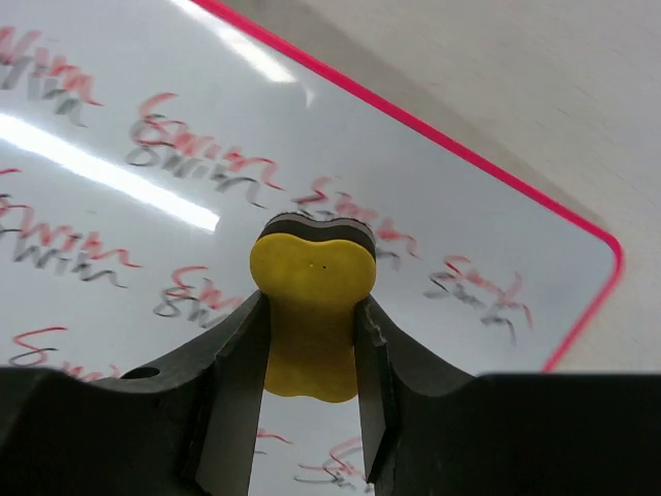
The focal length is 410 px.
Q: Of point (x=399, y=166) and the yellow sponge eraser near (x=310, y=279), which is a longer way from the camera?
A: point (x=399, y=166)
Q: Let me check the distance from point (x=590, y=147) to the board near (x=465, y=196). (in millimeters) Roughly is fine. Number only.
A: 93
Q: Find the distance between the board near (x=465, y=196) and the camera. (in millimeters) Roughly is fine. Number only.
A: 257
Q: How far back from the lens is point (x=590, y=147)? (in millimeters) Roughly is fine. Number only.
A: 265
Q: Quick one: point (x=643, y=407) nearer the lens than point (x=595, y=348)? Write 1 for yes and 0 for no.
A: 1
